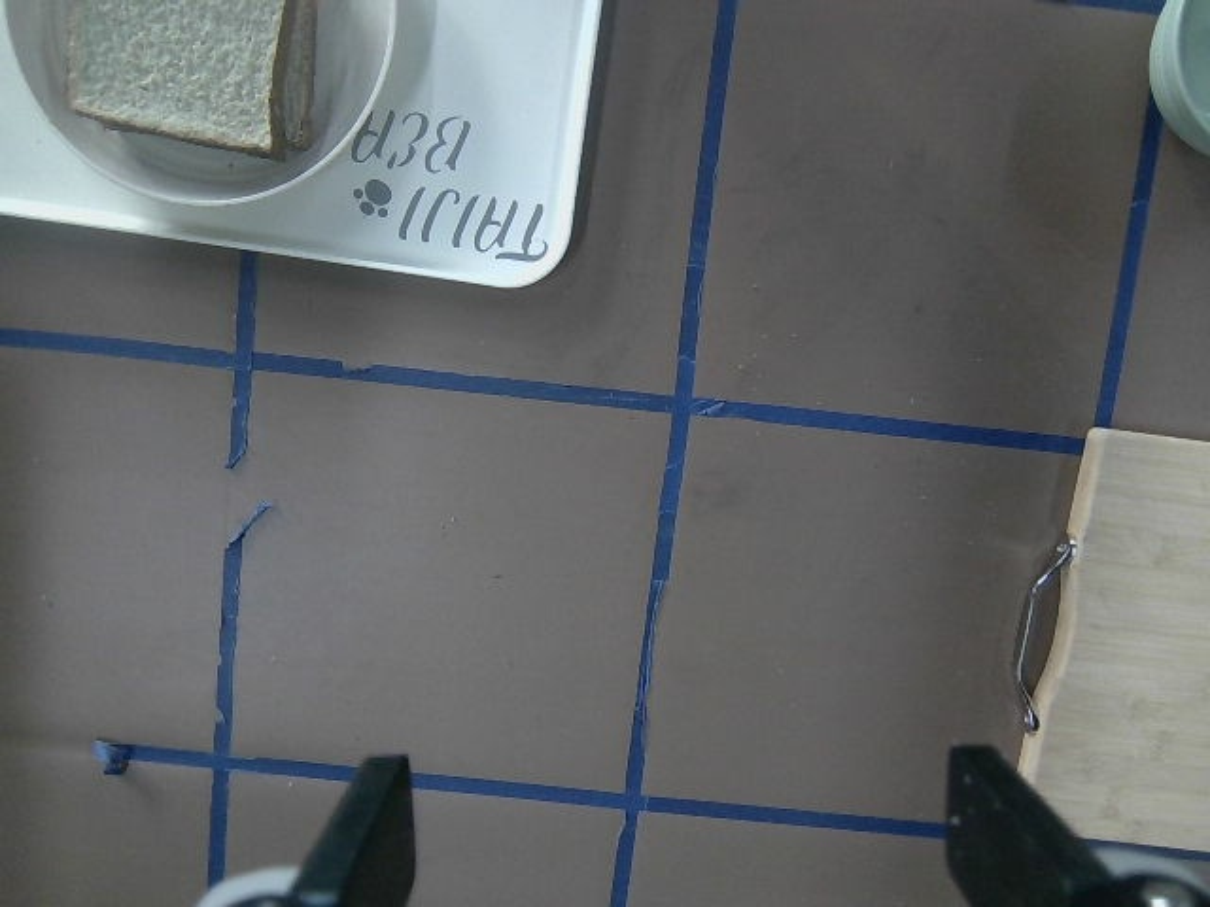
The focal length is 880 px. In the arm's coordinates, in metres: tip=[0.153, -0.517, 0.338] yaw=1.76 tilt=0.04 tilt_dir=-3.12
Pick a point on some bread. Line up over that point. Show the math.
Bread: at (216, 74)
Where the gripper would land: (628, 512)
Error right in the image ≈ -0.198 m
Error up in the image ≈ 0.228 m
Image right, in the arm's axes = (cos(yaw), sin(yaw)) = (cos(1.76), sin(1.76)) = (-0.188, 0.982)
Image up, in the arm's axes = (-sin(yaw), cos(yaw)) = (-0.982, -0.188)
Move = error right * image right + error up * image up = -0.198 * (-0.188, 0.982) + 0.228 * (-0.982, -0.188) = (-0.187, -0.237) m
New position = tip + move = (0.153, -0.517) + (-0.187, -0.237) = (-0.034, -0.754) m
Distance to move = sqrt((-0.187)^2 + (-0.237)^2) = 0.302 m
Lined up before the move (within 0.02 m)? 0.302 >= 0.02, so no
